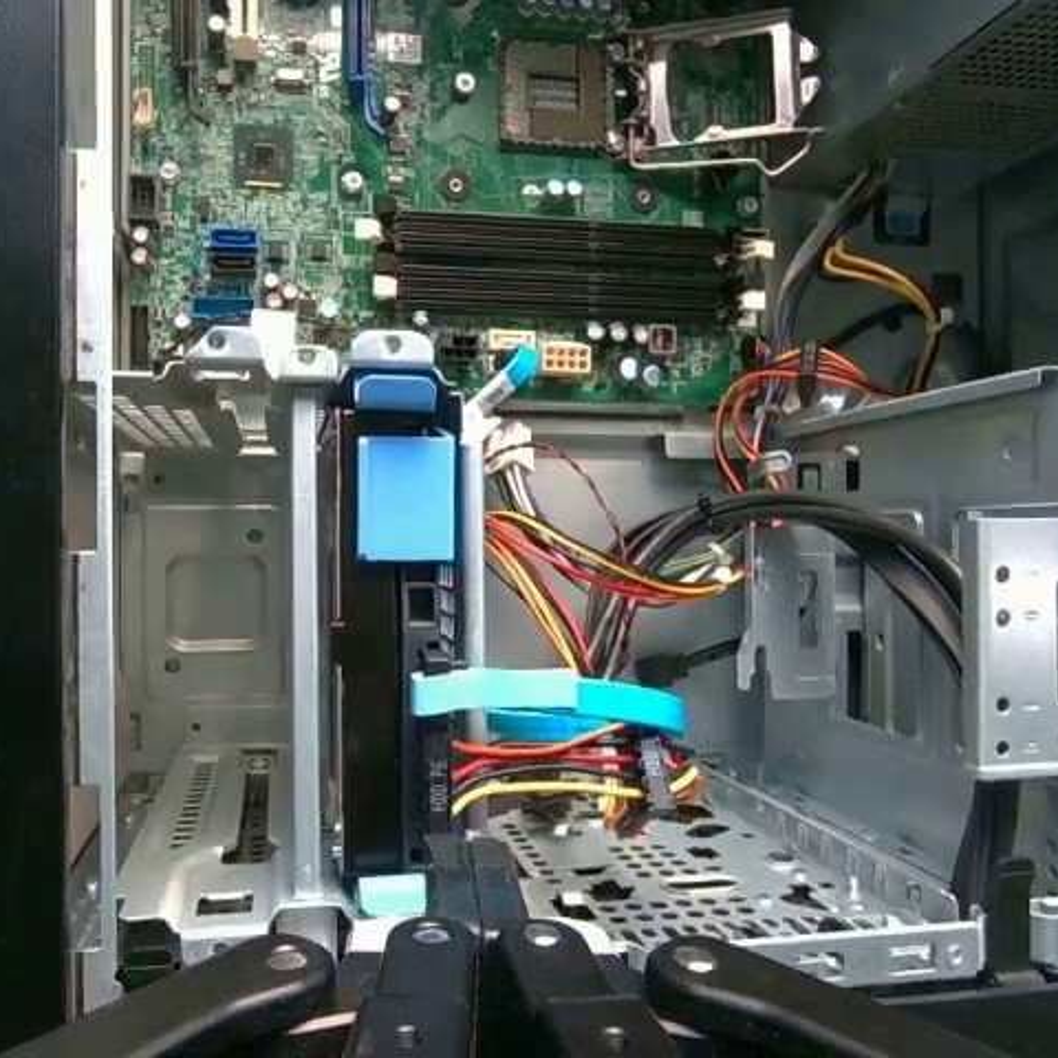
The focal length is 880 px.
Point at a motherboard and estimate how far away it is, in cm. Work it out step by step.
Pixel: (351, 166)
Opposite edges: (126, 202), (759, 202)
Apparent size = 759 − 126 = 633 px
Actual size ≈ 24.1 cm
Distance = focal length × actual size / apparent size = 880 × 24.1 / 633 = 33.5 cm
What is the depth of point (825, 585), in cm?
30.3
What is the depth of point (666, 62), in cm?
33.2
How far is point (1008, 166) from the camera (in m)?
0.338
